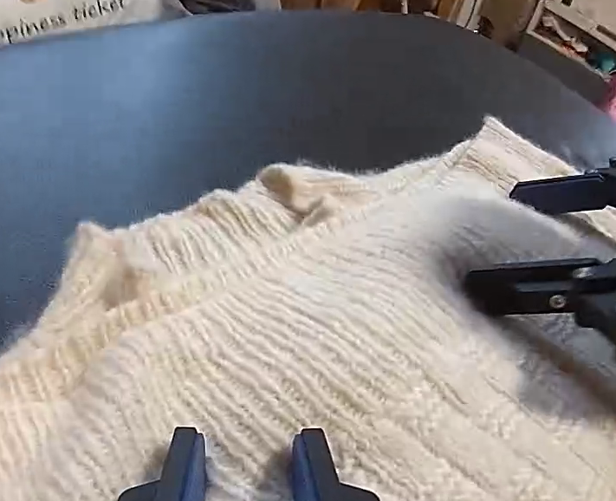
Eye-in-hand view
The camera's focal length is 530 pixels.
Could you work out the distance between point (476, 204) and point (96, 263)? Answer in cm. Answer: approx 18.1 cm
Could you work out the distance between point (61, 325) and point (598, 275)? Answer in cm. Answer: approx 18.9 cm
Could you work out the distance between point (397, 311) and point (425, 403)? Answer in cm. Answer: approx 3.8 cm
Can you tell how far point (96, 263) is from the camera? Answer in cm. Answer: I'd say 18.6 cm.
